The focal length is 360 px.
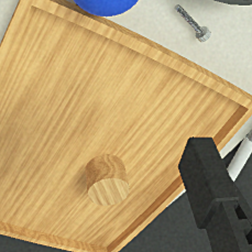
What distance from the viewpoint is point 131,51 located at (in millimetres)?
214

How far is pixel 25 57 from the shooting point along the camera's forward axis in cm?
20.3

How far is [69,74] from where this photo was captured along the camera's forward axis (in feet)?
0.710

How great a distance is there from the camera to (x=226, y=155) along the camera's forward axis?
29.7 cm

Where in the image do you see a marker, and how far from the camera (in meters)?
(244, 150), 0.281 meters

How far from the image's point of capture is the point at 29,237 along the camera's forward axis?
0.998ft

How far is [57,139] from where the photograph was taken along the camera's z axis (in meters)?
0.248

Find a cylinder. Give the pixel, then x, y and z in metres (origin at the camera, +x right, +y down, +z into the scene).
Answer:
[107, 179], at (-0.012, 0.037, 0.247)

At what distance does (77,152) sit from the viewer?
0.849 feet

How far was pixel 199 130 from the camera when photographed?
0.266 m

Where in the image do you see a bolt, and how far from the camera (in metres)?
(199, 31), 0.210 metres

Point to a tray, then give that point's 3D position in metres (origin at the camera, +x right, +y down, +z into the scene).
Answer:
[83,118], at (-0.029, -0.005, 0.240)
